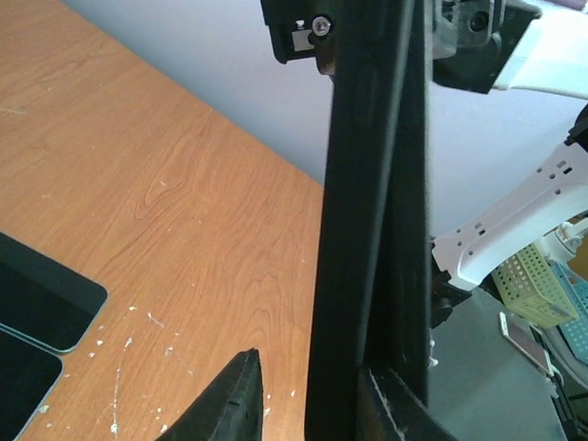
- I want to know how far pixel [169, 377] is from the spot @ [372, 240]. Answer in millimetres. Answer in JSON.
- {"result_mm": 343}
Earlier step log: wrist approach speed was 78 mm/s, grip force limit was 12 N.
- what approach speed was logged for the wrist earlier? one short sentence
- The wrist approach speed was 78 mm/s.
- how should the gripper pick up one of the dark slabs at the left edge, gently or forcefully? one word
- Gently
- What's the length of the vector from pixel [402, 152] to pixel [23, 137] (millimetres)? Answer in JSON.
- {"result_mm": 479}
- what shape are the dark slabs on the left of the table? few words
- Flat rectangles with rounded corners
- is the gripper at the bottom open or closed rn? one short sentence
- The gripper is open, with a gap between its two fingers.
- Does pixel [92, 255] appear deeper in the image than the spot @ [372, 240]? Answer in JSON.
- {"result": true}
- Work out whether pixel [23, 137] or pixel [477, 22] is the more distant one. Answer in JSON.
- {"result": "pixel [23, 137]"}
